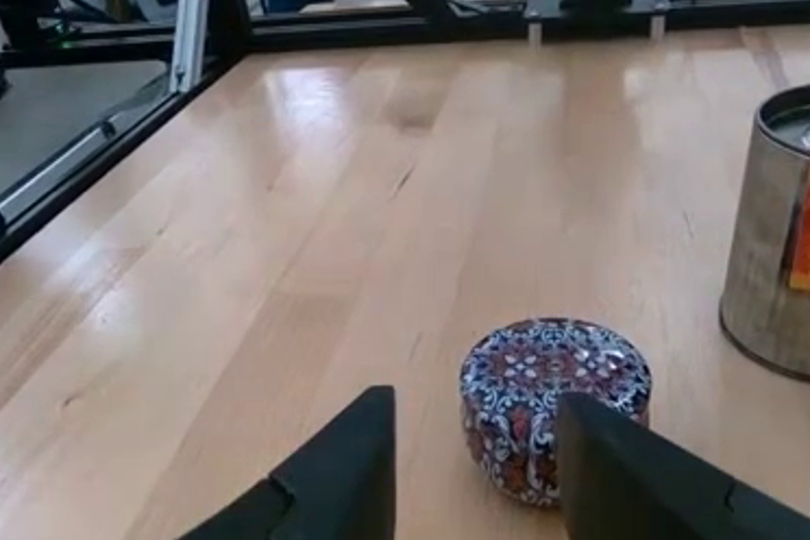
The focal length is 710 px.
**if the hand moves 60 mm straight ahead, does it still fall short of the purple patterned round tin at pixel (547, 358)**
yes

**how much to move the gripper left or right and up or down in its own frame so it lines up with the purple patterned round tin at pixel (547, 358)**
1.2 in right; 1.7 in down

